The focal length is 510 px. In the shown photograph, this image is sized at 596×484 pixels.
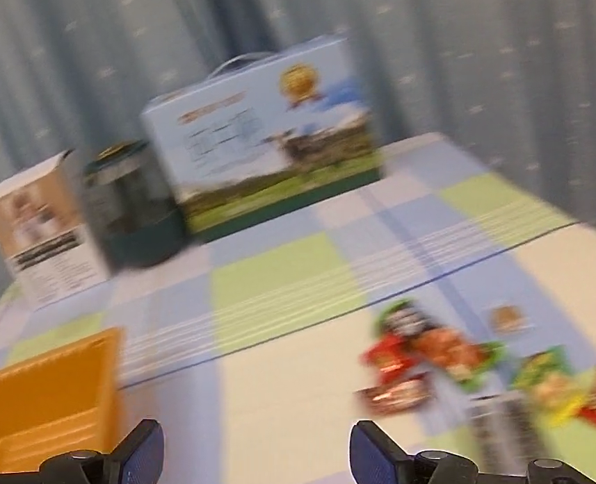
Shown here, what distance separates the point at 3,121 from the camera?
2.687 ft

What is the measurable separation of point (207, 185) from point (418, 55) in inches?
17.74

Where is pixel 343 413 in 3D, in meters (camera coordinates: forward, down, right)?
(0.376, 0.128, 0.036)

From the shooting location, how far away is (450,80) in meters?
0.896

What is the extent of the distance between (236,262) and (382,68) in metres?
0.456

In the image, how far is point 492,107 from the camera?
36.16 inches

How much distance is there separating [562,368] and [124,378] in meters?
0.407

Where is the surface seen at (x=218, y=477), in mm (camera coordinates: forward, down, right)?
(354, 173, -57)

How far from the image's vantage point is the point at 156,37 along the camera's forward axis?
0.745 m

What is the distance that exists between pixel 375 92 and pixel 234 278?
46.8 centimetres

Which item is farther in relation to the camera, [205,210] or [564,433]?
[205,210]

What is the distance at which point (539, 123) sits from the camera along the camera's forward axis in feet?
3.170

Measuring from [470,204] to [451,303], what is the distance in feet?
0.603

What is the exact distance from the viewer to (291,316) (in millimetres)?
507

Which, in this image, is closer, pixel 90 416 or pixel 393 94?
pixel 90 416

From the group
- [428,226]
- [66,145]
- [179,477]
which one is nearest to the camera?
[179,477]

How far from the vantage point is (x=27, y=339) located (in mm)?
644

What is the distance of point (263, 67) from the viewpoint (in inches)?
25.55

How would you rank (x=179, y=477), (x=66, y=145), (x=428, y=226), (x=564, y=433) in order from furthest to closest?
1. (x=66, y=145)
2. (x=428, y=226)
3. (x=179, y=477)
4. (x=564, y=433)

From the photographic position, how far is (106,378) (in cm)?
39.3

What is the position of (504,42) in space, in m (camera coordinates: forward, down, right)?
(0.859, -0.375, 0.381)

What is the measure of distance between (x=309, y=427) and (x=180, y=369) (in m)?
0.167
